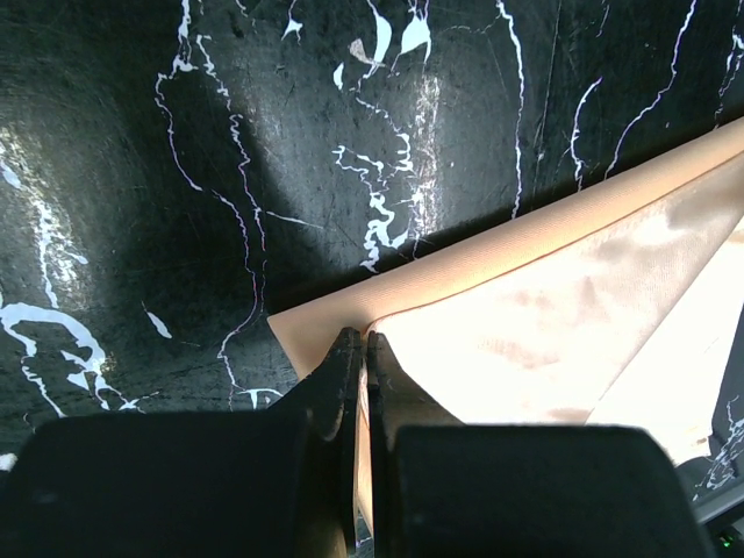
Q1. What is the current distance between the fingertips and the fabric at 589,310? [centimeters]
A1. 10.8

